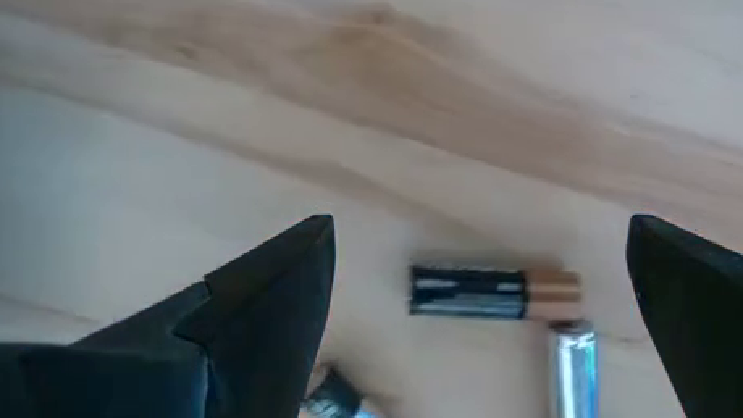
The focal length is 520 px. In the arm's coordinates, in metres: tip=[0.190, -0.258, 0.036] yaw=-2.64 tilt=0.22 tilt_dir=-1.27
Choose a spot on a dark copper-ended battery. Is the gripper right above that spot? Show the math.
Dark copper-ended battery: at (478, 292)
Going straight down, the gripper lands at: (460, 198)
Error right in the image ≈ 0.005 m
Error up in the image ≈ -0.027 m
Image right, in the arm's axes = (cos(yaw), sin(yaw)) = (cos(-2.64), sin(-2.64)) = (-0.877, -0.481)
Image up, in the arm's axes = (-sin(yaw), cos(yaw)) = (0.481, -0.877)
Move = error right · image right + error up · image up = 0.005 · (-0.877, -0.481) + (-0.027) · (0.481, -0.877) = (-0.017, 0.021) m
New position = tip + move = (0.190, -0.258) + (-0.017, 0.021) = (0.173, -0.237) m
Distance to move = √((-0.017)² + 0.021²) = 0.027 m
Lined up (within 0.02 m)? 0.027 ≥ 0.02, so no
